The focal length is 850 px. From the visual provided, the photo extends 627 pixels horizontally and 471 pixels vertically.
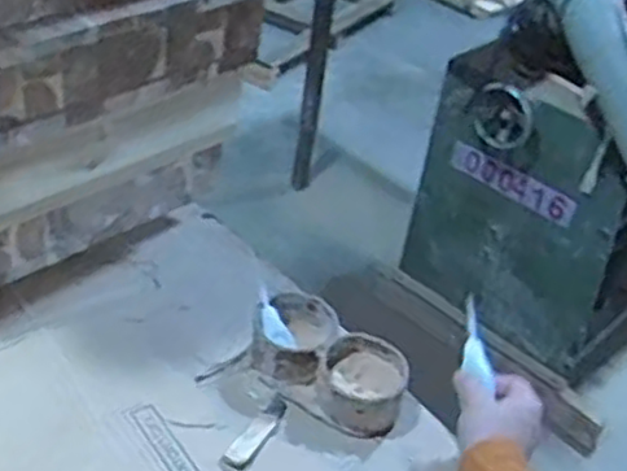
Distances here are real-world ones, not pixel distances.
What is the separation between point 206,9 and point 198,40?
3.3 cm

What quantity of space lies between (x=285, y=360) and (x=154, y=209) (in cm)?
30.7

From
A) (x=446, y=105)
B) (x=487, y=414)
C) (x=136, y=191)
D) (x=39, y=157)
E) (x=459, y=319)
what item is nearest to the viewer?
(x=487, y=414)

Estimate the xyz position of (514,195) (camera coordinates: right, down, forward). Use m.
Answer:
(0.427, -0.086, 1.819)

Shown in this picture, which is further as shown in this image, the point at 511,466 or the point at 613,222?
the point at 613,222

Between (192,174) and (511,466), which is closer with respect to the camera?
(511,466)

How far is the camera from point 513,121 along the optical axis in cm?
172.4

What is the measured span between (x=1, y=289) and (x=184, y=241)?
212mm

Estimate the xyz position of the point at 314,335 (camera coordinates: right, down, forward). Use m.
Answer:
(0.000, 0.102, 0.870)

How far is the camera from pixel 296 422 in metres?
0.80

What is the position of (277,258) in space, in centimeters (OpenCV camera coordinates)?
(-10.1, 6.6, 238.6)

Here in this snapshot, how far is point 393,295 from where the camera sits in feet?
7.13

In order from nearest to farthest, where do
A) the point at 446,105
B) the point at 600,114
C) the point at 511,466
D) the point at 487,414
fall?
the point at 511,466 → the point at 487,414 → the point at 600,114 → the point at 446,105

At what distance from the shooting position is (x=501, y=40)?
5.777 feet

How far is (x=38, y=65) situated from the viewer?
723 millimetres

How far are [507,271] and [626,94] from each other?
554 millimetres

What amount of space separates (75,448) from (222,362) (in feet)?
0.57

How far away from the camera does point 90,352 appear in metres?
0.83

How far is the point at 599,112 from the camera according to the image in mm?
1586

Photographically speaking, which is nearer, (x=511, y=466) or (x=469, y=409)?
(x=511, y=466)

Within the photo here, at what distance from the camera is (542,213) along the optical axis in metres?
1.81

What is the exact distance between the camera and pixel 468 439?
72.7cm

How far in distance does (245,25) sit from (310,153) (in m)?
1.67
